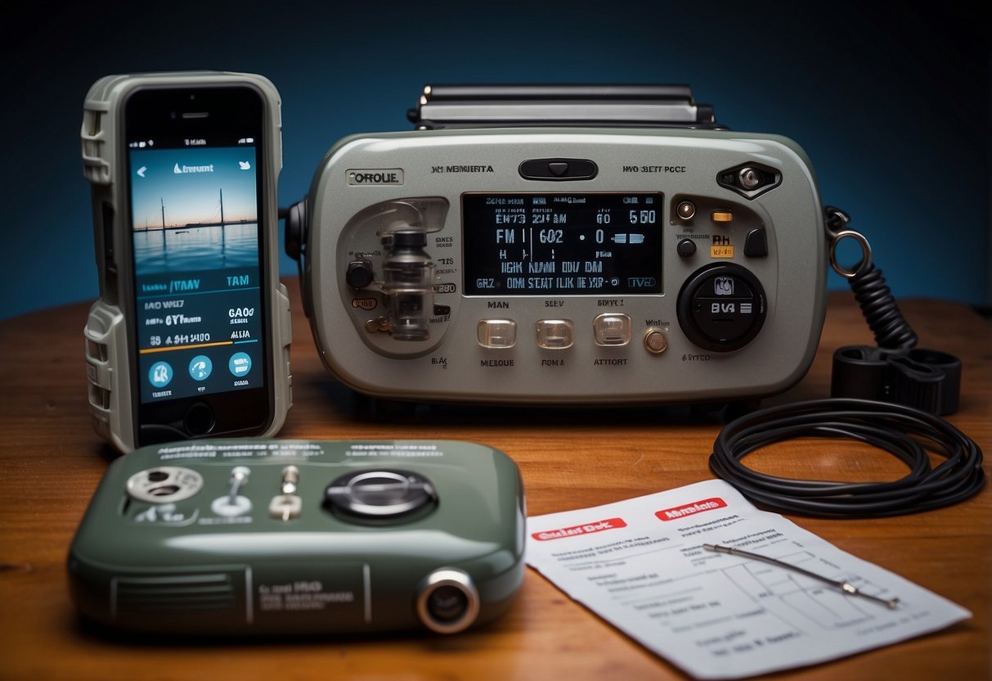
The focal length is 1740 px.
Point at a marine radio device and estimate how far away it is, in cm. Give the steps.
Location: (564, 252)
Edge pixels: (287, 248), (827, 260)
Size in the image = sqrt((827 - 287)**2 + (260 - 248)**2) = 540 px
True size ~ 21.1 cm
Depth = focal length * true size / size in the image = 1740 * 21.1 / 540 = 68.0 cm
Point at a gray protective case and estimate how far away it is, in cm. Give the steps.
Location: (116, 241)
Edge pixels: (131, 448), (161, 74)
Size in the image = sqrt((161 - 131)**2 + (448 - 74)**2) = 375 px
True size ~ 13.7 cm
Depth = focal length * true size / size in the image = 1740 * 13.7 / 375 = 63.6 cm
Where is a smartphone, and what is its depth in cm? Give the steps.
Location: (186, 259)
Edge pixels: (181, 74), (190, 435)
Size in the image = sqrt((190 - 181)**2 + (435 - 74)**2) = 361 px
True size ~ 13.2 cm
Depth = focal length * true size / size in the image = 1740 * 13.2 / 361 = 63.6 cm
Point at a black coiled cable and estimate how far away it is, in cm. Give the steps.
Location: (864, 429)
Edge pixels: (713, 451), (981, 465)
Size in the image = sqrt((981 - 713)**2 + (465 - 451)**2) = 268 px
True size ~ 10.0 cm
Depth = focal length * true size / size in the image = 1740 * 10.0 / 268 = 64.9 cm
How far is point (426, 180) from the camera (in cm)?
67.3
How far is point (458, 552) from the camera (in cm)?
51.9
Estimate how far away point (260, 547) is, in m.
0.518
